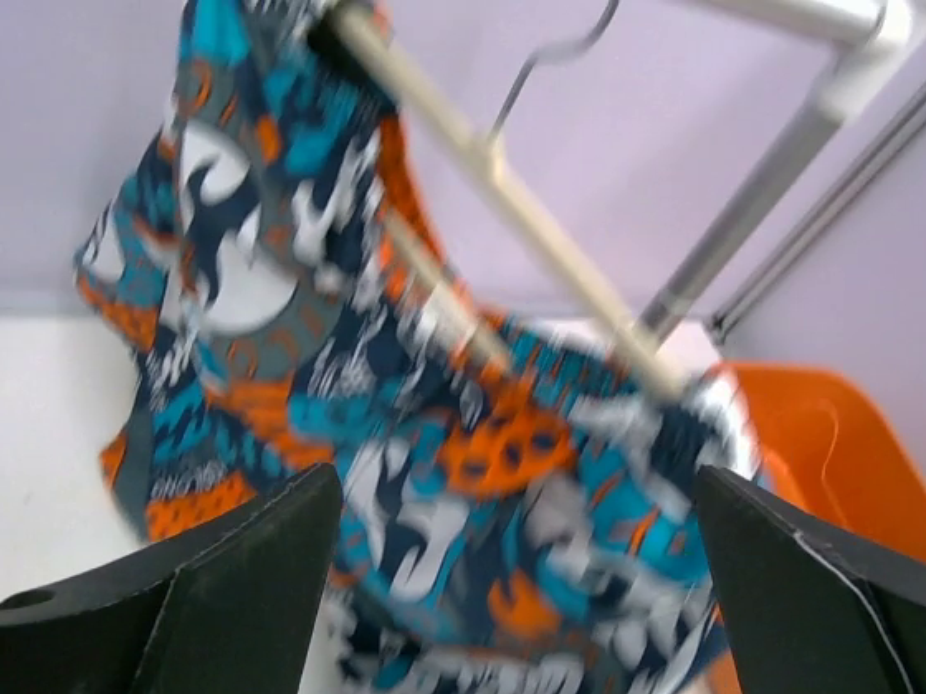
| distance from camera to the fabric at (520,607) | 28 cm. |
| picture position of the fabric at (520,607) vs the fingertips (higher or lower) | Lower. |
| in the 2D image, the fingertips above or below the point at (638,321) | Below. |
